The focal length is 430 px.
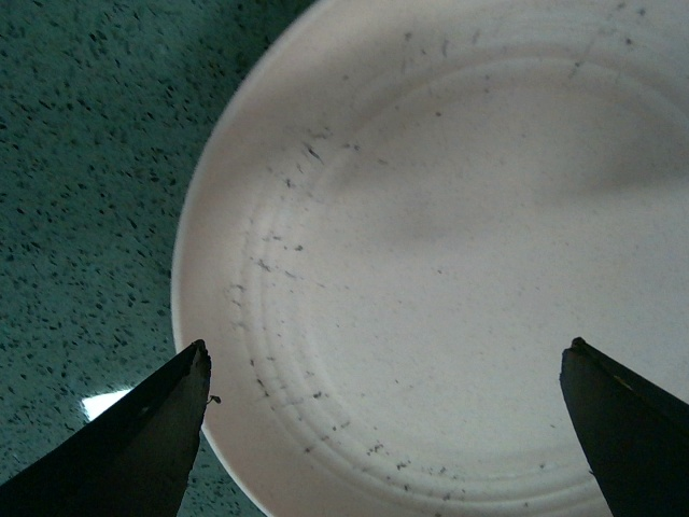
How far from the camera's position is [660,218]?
0.483ft

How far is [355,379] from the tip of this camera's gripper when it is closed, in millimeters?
64

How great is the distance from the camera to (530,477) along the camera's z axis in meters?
0.173

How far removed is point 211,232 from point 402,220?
0.062 m

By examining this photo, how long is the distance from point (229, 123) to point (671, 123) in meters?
0.140

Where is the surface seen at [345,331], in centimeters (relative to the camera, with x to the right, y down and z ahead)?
(0.0, 2.4, 15.7)

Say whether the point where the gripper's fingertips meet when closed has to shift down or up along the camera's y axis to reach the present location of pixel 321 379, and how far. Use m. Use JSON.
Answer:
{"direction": "down", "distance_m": 0.022}

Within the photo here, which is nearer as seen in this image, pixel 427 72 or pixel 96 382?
pixel 427 72

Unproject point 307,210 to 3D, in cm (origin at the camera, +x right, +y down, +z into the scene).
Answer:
(-1.2, -1.8, 14.6)

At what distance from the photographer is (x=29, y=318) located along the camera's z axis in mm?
157

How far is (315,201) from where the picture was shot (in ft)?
0.476

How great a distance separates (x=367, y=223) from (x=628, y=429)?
9.3 centimetres

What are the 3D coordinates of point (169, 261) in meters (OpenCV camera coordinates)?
(-0.062, -0.001, 0.153)

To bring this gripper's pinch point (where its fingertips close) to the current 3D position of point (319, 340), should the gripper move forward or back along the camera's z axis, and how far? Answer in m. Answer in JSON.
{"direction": "forward", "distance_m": 0.057}

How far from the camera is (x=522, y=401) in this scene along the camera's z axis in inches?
6.47

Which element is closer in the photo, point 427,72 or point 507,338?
point 427,72

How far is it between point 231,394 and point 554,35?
15.8 centimetres

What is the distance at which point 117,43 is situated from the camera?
13.3 cm

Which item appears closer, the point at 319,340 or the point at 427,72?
the point at 427,72

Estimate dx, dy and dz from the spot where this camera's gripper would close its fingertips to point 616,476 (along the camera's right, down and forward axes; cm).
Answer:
(4.4, 2.0, -1.9)

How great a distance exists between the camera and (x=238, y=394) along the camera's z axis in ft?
0.498

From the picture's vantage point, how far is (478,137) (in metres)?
0.140

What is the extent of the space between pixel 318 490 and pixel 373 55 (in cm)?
15.4

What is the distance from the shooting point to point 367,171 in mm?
143

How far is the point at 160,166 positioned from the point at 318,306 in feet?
0.236
